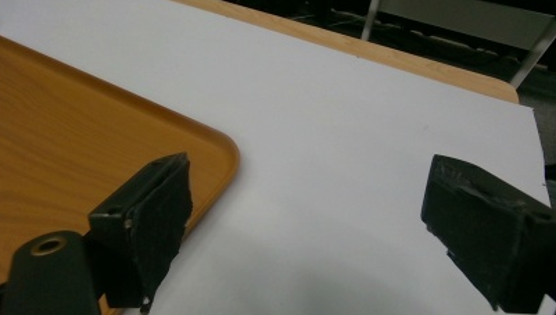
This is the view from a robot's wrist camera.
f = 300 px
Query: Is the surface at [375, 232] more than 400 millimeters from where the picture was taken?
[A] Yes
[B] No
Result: B
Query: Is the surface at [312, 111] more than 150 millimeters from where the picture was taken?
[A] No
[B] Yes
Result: B
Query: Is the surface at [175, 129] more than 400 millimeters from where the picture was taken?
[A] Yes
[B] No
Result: B
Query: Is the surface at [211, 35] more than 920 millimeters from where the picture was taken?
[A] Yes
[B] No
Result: B
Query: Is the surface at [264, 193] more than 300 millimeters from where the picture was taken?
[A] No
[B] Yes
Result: A
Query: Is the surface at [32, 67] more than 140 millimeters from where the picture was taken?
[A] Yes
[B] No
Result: A
